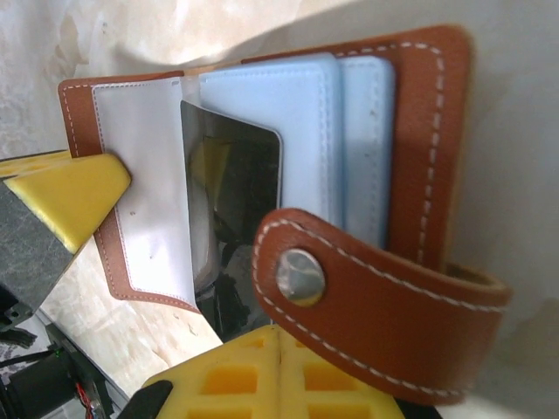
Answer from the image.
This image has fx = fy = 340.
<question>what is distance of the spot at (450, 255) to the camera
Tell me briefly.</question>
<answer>I'd say 78 mm.</answer>
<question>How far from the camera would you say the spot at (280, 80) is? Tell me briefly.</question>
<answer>About 75 mm from the camera.</answer>
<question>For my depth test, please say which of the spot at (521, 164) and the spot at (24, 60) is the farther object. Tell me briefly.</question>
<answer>The spot at (24, 60), by depth.</answer>
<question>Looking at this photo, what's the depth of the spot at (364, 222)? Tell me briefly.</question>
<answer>I'd say 70 mm.</answer>
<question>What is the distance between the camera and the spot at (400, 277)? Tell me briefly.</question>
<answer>I'd estimate 51 mm.</answer>
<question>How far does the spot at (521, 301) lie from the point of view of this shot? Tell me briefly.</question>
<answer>About 71 mm.</answer>
